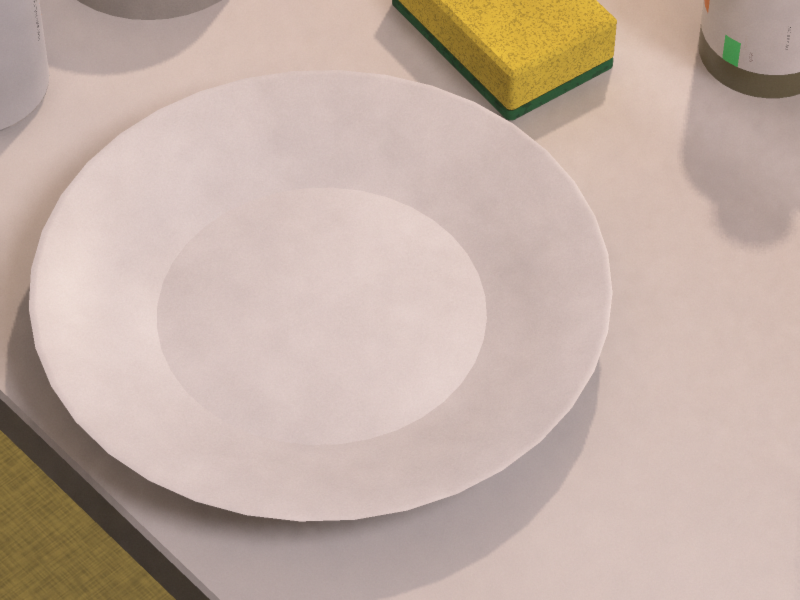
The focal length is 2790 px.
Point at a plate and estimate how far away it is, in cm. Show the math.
Location: (320, 295)
Opposite edges: (30, 295), (611, 295)
Apparent span = 611 - 30 = 581 px
True span ~ 23.5 cm
Depth = focal length * true span / apparent span = 2790 * 23.5 / 581 = 112.8 cm
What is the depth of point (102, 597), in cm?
216.5
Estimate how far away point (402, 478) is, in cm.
107.9
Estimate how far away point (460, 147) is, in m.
1.188
